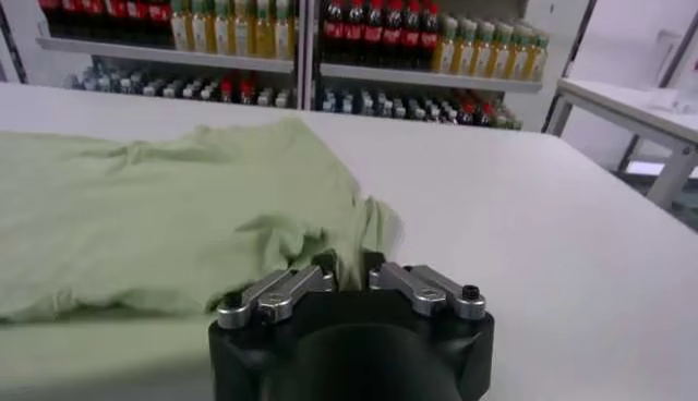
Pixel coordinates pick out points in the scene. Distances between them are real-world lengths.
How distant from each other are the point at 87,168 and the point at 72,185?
3.7cm

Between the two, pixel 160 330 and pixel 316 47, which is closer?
pixel 160 330

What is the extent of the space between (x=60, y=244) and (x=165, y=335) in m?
0.13

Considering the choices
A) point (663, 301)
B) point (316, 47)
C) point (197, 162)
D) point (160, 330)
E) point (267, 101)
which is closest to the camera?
point (160, 330)

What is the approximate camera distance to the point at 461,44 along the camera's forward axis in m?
1.34

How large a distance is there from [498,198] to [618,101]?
2.853 ft

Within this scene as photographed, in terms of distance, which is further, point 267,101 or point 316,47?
point 267,101

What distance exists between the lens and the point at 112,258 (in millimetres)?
270

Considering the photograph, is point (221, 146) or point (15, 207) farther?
point (221, 146)

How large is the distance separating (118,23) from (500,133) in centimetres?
134.6

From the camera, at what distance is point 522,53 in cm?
137.3

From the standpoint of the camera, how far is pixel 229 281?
260mm

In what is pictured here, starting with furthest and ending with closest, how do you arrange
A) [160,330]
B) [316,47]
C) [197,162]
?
[316,47] > [197,162] > [160,330]

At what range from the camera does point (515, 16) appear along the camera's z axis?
1.62 metres

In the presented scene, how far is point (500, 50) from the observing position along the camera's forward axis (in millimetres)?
1357

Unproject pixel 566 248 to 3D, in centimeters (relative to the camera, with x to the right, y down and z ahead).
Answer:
(21.1, 4.4, 35.5)

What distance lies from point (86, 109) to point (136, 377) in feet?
1.60

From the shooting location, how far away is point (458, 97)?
62.72 inches

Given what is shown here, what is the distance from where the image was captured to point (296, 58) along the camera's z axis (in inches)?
48.28

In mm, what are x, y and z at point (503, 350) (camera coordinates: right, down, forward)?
(103, 99, 245)

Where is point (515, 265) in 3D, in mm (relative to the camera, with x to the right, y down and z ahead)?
(147, 55, 326)

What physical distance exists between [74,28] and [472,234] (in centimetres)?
156.5

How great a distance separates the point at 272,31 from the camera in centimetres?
129.4
